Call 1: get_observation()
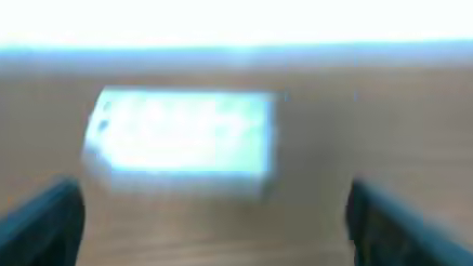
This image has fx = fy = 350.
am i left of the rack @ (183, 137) no
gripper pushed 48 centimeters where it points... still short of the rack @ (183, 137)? no
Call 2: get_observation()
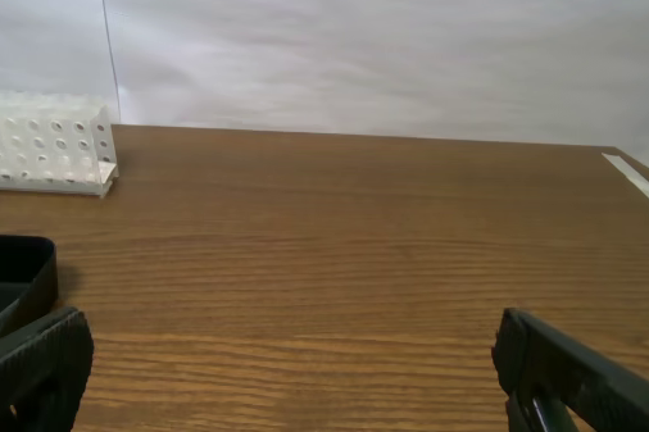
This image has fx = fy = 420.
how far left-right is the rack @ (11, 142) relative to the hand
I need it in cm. left 30.3 centimeters
